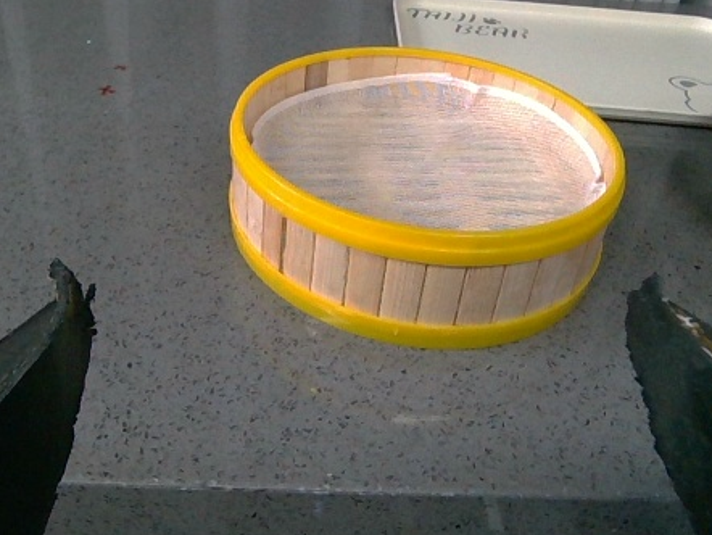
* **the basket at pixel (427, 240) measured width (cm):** 18.5
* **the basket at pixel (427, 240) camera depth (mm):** 273
